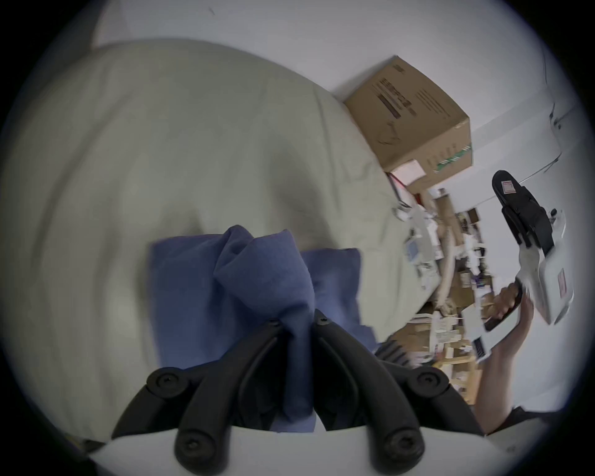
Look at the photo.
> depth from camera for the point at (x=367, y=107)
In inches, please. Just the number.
29.8
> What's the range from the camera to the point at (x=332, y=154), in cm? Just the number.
43.8
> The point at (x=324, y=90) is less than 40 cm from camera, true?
No.
